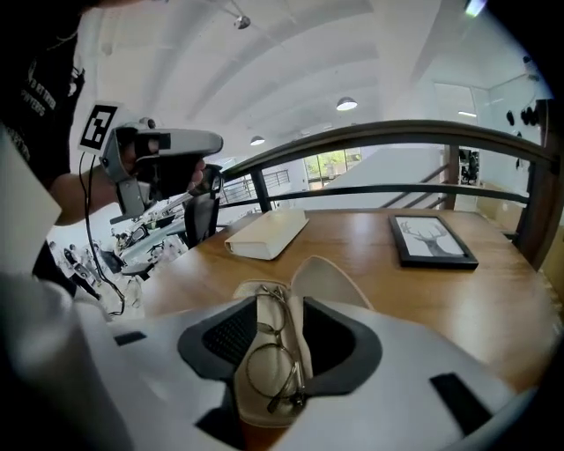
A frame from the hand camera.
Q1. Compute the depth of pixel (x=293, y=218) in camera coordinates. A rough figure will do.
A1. 0.4 meters.

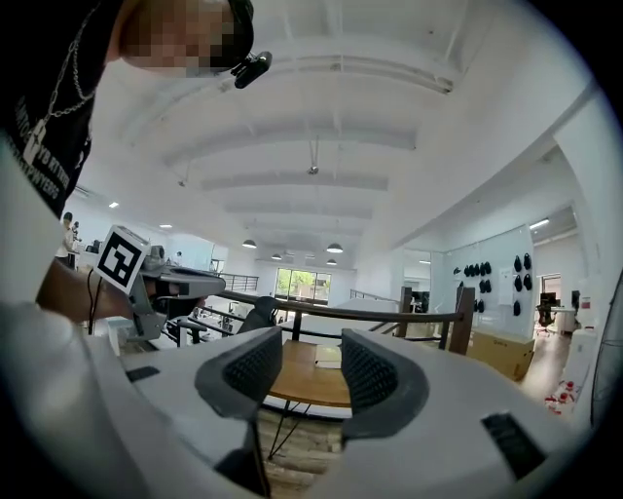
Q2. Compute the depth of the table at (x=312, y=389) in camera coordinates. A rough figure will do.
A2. 0.5 meters.

